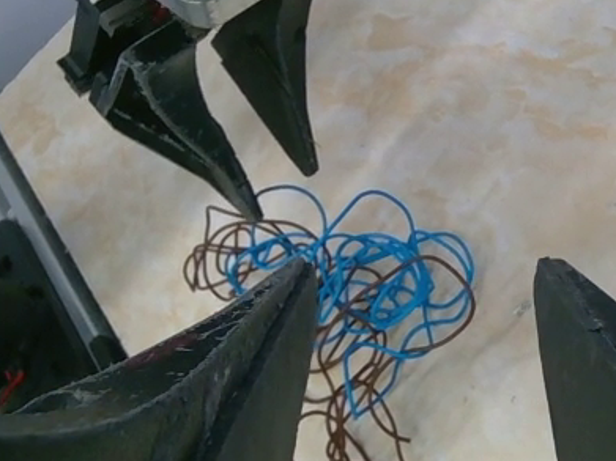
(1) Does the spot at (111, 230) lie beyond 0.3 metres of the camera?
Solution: Yes.
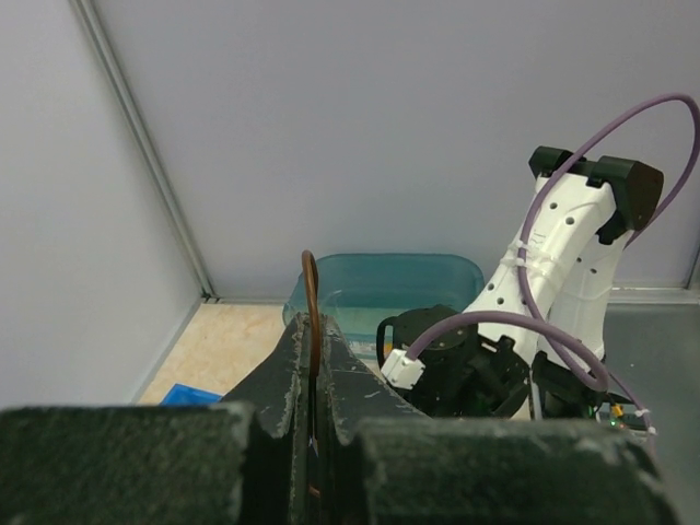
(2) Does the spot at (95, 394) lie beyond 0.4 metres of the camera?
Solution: Yes.
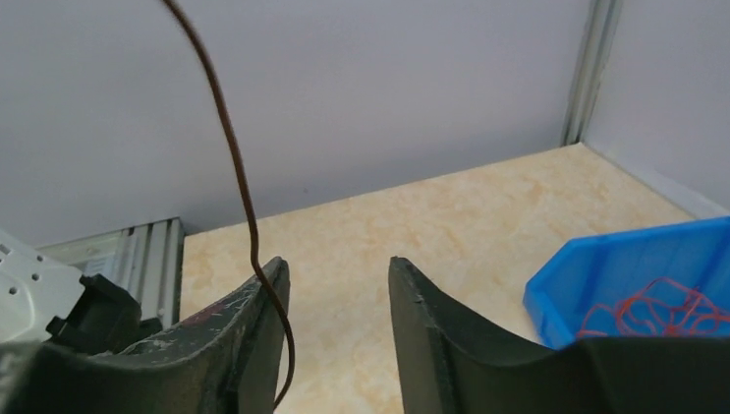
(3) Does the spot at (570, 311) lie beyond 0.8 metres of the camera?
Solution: No.
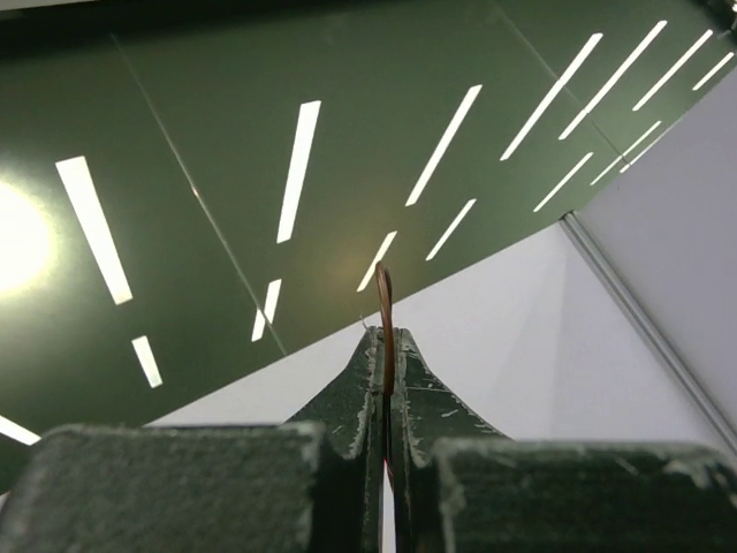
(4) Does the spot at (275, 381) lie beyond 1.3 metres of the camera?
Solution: No.
